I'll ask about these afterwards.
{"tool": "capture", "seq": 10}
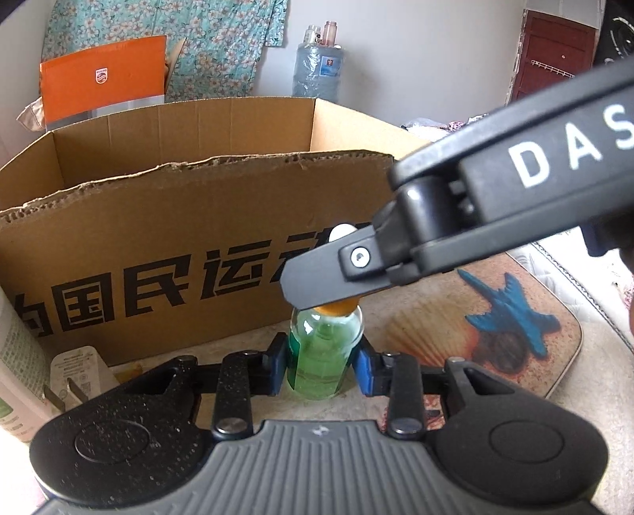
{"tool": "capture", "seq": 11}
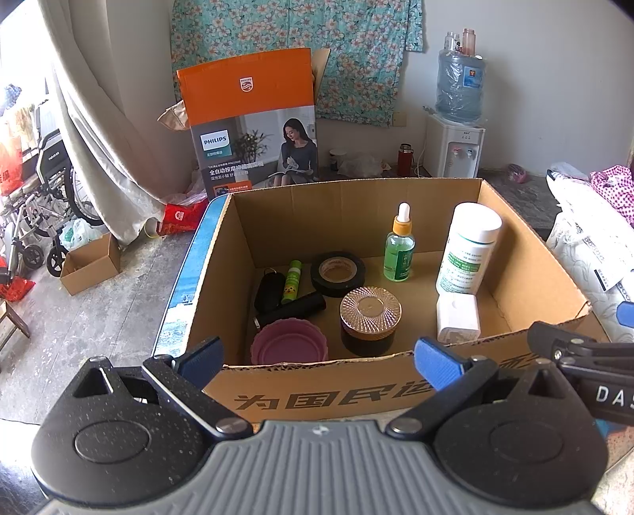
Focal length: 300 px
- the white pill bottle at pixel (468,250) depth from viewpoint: 246 millimeters
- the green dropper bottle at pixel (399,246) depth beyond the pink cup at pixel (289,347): 44 millimeters
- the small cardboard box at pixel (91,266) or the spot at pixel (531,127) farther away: The spot at pixel (531,127)
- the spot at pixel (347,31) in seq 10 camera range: 1382 millimeters
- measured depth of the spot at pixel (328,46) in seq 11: 1265 millimeters
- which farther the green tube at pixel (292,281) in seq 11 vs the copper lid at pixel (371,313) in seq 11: The green tube
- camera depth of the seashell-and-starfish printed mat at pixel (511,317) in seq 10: 238 millimeters
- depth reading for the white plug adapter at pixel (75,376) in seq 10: 92 millimeters
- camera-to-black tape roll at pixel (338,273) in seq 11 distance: 350 millimeters
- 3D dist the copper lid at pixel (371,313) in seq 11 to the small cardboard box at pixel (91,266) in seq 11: 1353 millimeters
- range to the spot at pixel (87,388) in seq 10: 90 millimeters
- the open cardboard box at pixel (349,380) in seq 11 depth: 175 millimeters
